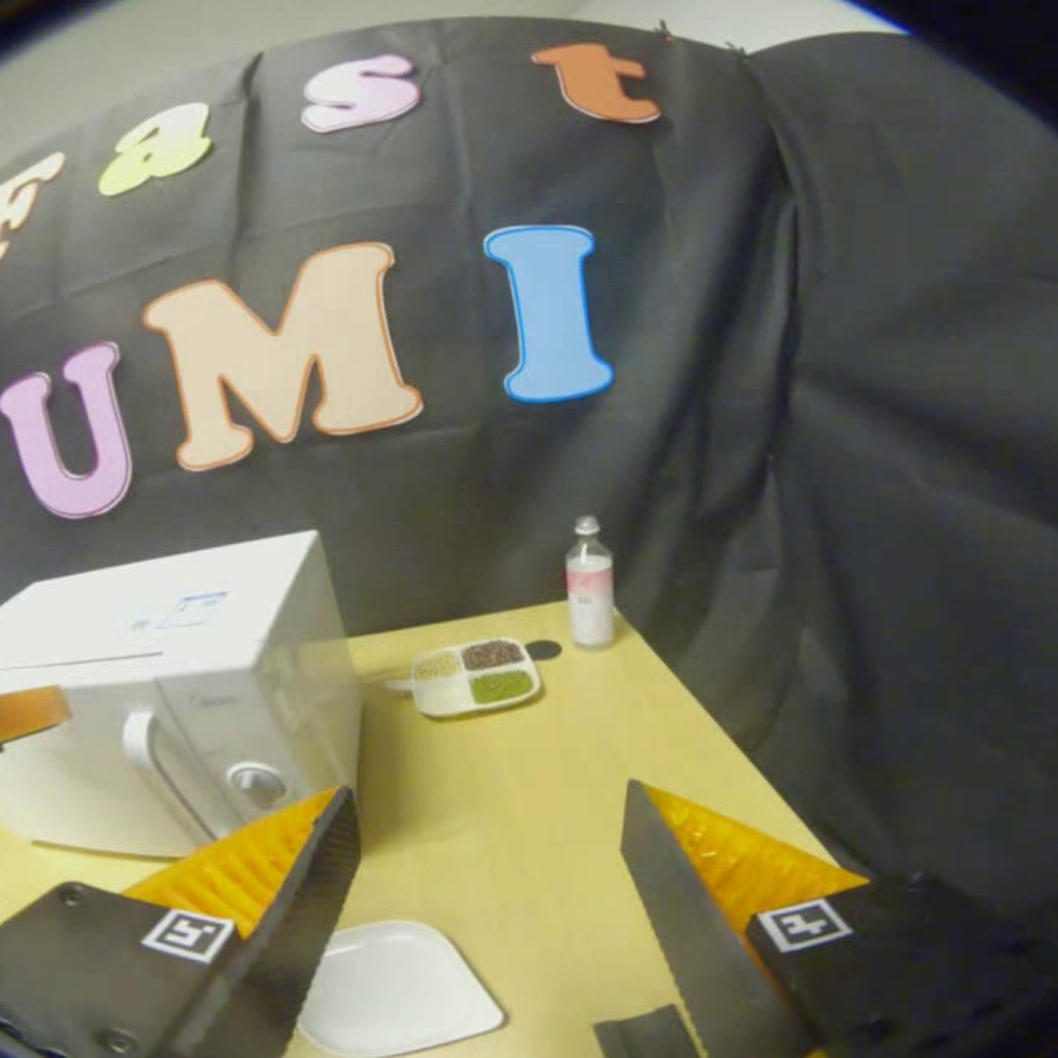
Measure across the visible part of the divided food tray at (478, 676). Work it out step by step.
Physical size ≈ 16.4 cm
Opposite edges: (411, 690), (535, 665)
Size in the image = √((535 − 411)² + (690 − 665)²) = 126 px
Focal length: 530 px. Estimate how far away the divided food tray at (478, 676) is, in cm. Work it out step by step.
Depth = focal length × physical size ÷ size in the image = 530 × 16.4 ÷ 126 = 69.0 cm
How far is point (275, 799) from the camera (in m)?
0.348
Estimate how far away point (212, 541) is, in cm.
74.6
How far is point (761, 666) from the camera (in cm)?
90.6
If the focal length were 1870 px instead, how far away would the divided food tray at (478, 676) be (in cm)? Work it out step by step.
Depth = focal length × physical size ÷ size in the image = 1870 × 16.4 ÷ 126 = 243.4 cm
